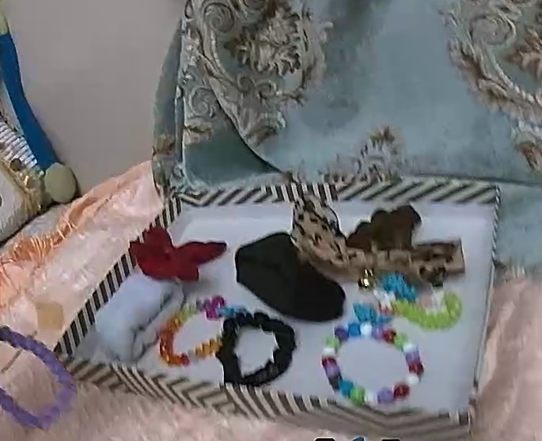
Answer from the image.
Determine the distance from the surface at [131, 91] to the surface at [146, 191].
Approx. 18.8 cm.
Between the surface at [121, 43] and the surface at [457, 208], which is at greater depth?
The surface at [121, 43].
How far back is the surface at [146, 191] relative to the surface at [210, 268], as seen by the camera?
Approx. 18.6 cm.
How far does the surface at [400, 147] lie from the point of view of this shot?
Approx. 45.2 cm.
